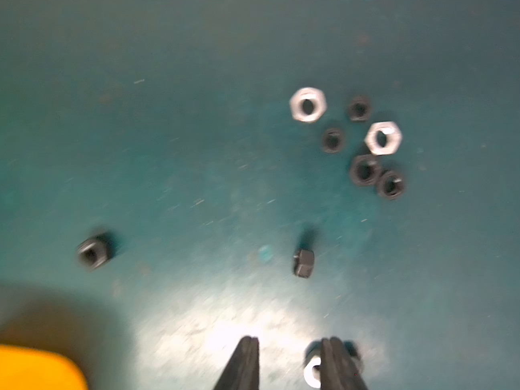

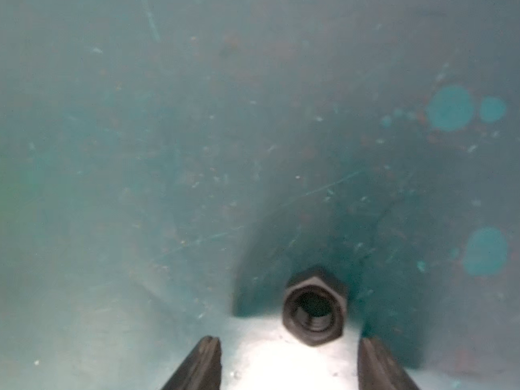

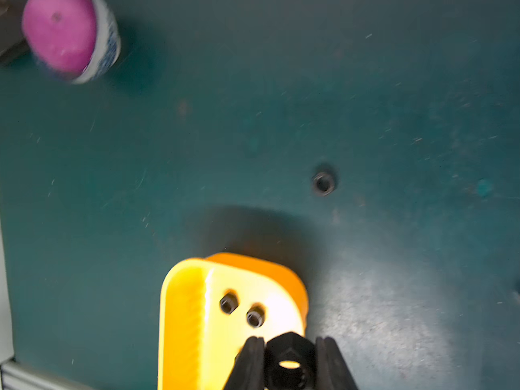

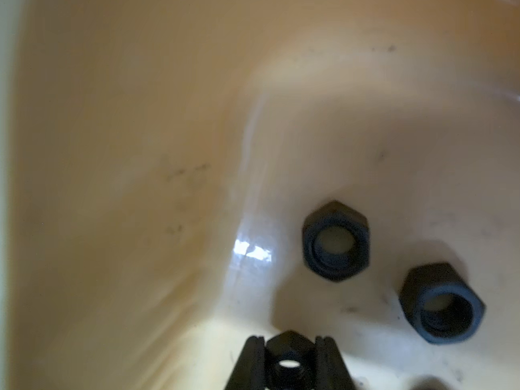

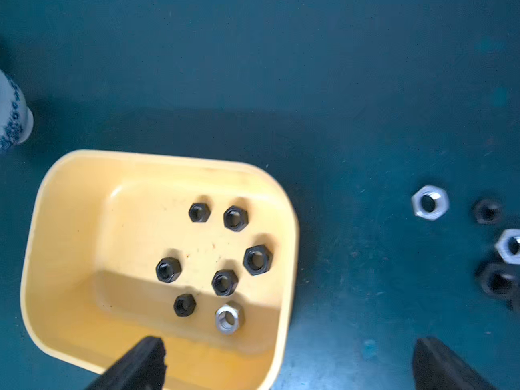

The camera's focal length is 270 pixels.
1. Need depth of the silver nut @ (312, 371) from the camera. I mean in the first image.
23.2 cm
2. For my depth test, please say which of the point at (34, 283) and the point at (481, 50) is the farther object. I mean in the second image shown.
the point at (34, 283)
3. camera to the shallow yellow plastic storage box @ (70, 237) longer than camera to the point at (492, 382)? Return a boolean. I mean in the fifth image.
true
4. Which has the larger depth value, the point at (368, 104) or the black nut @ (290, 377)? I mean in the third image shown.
the point at (368, 104)
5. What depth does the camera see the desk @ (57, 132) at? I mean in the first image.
25.6 cm
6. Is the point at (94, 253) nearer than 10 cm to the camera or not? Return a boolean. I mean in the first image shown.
false
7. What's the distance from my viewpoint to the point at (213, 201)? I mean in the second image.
10.7 cm
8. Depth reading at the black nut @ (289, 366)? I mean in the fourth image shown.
8.5 cm
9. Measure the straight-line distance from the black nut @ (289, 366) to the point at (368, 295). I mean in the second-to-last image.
3.6 cm
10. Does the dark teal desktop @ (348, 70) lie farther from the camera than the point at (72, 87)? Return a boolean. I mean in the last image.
false
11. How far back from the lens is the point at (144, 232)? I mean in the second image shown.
11.7 cm
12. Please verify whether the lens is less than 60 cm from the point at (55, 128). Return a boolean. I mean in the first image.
true
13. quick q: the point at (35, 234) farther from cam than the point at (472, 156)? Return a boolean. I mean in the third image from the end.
true
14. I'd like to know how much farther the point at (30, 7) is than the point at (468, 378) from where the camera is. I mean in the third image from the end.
7.1 cm
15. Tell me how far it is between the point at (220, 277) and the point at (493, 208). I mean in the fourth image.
9.6 cm
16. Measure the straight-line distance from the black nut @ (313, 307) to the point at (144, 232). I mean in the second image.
7.5 cm
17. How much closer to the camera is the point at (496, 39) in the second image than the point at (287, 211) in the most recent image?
10.8 cm
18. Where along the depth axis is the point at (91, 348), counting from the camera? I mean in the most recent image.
23.6 cm
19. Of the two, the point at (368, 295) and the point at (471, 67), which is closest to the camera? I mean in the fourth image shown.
the point at (471, 67)
